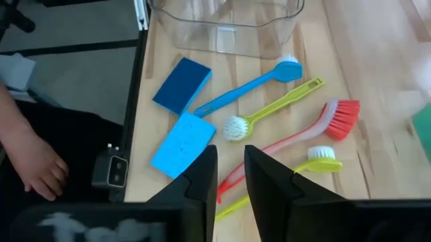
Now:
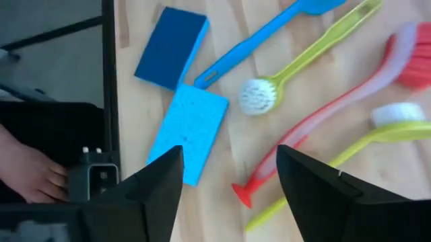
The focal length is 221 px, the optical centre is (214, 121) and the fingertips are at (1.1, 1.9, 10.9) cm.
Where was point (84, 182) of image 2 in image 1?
[106, 168]
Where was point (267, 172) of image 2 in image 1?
[234, 179]
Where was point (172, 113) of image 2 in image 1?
[175, 130]
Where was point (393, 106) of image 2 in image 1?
[320, 147]
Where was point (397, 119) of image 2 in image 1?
[321, 156]
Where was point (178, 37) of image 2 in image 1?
[189, 79]
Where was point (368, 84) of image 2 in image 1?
[307, 131]
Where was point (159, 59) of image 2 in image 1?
[173, 92]
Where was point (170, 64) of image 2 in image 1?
[180, 97]
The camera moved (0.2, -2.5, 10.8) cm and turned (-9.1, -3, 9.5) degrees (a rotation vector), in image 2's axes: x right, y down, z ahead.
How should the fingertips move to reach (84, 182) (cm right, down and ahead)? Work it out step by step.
In image 1: (106, 168)
Lens distortion: small
Corrected for the turn = (106, 168) rotated by (9.1, 3, -9.5) degrees = (128, 147)
Shift in x = 128 - 84 = 44 px
Pixels from centre = 128 - 214 = -86 px
Depth = (focal length * move right - pixels from centre * move ahead) / shift = (221 * 0.2 - (-86) * 10.8) / 44 = (44.2 - (-928.8)) / 44 = 973 / 44 = 22.1 cm
Right of the camera ≈ -13.2 cm
Down from the camera ≈ 6.2 cm
From the fingertips = (right, down, depth) - fingertips = (-13.2, 6.2, 22.1) - (1.1, 1.9, 10.9) = (-14.3, 4.3, 11.2) cm
Is that point where the fingertips would close? no
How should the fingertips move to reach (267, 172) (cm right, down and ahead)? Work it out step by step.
In image 1: (234, 179)
Lens distortion: small
Corrected for the turn = (234, 179) rotated by (9.1, 3, -9.5) degrees = (251, 138)
Shift in y = 138 - 172 = -34 px
Pixels from centre = 138 - 121 = 17 px
Depth = (focal length * move down - pixels from centre * move ahead) / shift = (221 * (-2.5) - 17 * 10.8) / (-34) = (-552.5 - 183.6) / (-34) = -736.1 / (-34) = 21.7 cm
Right of the camera = (x - centre x) * depth / focal length = (267 - 214) * 21.7 / 221 = 5.2 cm
Down from the camera = (y - centre y) * depth / focal length = (172 - 121) * 21.7 / 221 = 5.0 cm
From the fingertips = (right, down, depth) - fingertips = (5.2, 5.0, 21.7) - (1.1, 1.9, 10.9) = (4.1, 3.1, 10.8) cm
Is that point where the fingertips would close? no
